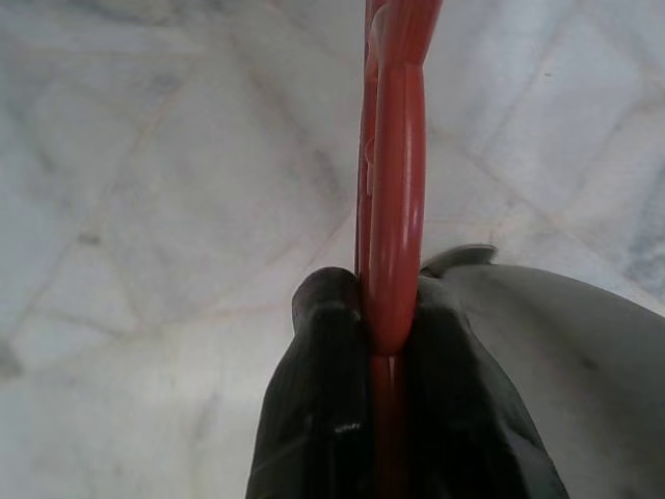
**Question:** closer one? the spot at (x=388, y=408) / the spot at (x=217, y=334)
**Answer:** spot at (x=388, y=408)

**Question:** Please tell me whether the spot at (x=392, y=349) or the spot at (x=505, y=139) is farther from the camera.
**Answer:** spot at (x=505, y=139)

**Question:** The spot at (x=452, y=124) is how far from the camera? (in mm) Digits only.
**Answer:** 607

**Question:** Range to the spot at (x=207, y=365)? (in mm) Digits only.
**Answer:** 637

